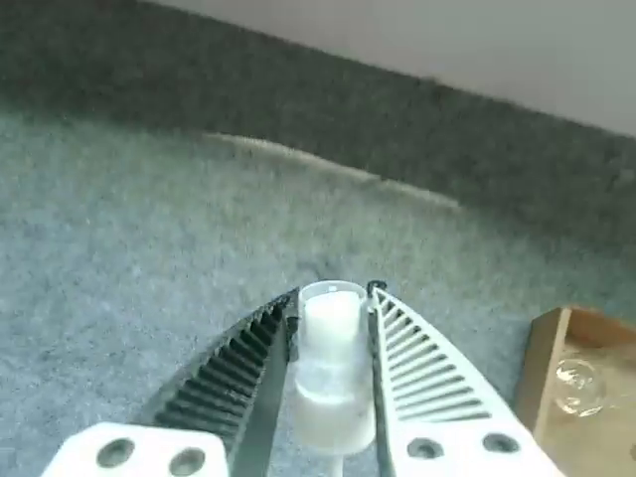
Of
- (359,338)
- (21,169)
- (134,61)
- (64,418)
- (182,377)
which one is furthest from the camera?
(134,61)

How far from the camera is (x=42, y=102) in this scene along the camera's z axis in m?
0.353

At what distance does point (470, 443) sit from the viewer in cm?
7.4

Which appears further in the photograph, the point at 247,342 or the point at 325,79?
the point at 325,79

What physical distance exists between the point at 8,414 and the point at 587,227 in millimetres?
415

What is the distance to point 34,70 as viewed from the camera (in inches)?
14.21

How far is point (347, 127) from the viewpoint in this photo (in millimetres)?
349

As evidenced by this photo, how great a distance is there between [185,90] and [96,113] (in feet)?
0.229

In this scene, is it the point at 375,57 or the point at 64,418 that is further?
the point at 375,57

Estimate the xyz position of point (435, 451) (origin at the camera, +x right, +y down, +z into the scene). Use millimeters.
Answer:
(20, 36, 75)

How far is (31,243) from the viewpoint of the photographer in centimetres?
31.9

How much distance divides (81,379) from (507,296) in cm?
29.0

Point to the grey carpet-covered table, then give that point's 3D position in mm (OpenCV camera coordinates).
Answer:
(118, 198), at (-146, -30, 330)

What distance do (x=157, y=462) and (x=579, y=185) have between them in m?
0.357

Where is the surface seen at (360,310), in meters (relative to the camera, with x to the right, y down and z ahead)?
(0.012, 0.020, 0.128)

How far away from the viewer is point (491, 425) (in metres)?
0.079

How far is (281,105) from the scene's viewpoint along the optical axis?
1.161 feet

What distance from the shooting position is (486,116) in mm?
355
